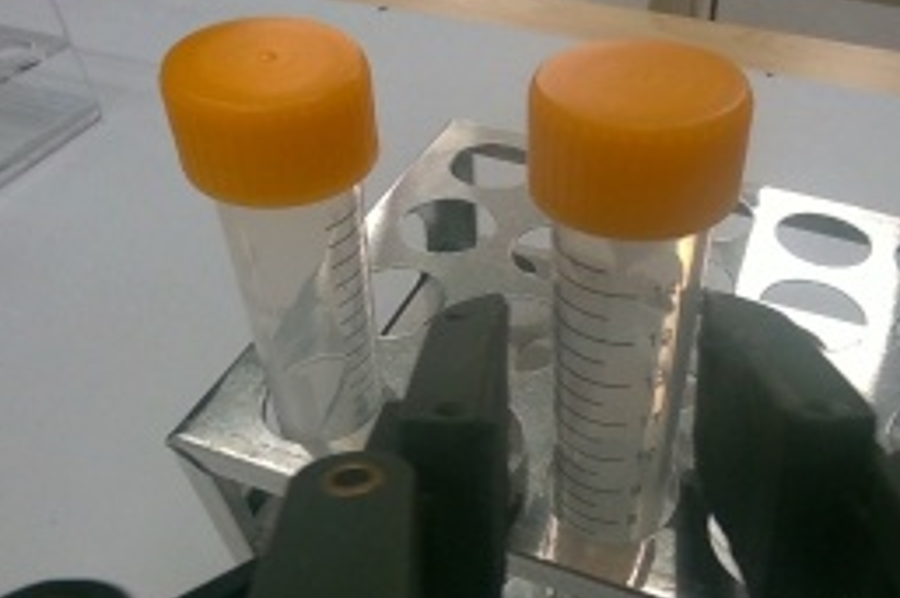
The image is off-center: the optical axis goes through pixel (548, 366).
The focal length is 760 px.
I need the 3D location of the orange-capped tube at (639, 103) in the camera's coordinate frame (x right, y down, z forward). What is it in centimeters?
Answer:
(0.8, -2.3, 6.7)
